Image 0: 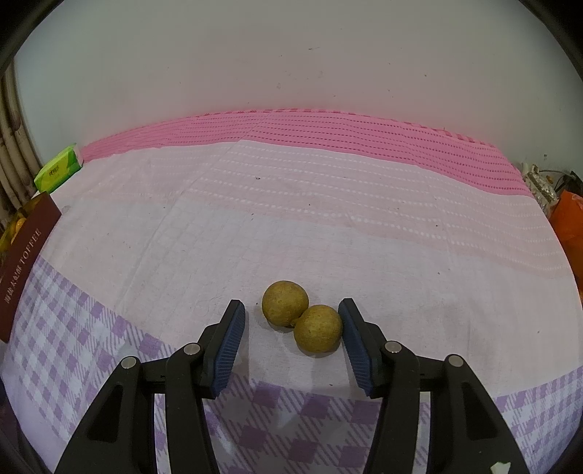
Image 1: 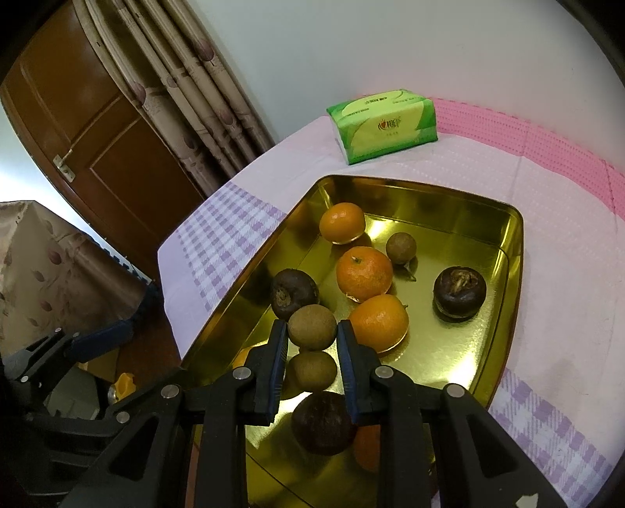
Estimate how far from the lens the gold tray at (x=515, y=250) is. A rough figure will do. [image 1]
11 centimeters

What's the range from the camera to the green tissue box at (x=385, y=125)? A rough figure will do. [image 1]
25 centimeters

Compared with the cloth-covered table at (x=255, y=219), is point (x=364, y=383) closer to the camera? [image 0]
yes

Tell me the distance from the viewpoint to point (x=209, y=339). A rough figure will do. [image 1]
16 centimeters

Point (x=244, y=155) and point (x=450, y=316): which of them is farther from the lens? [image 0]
point (x=244, y=155)

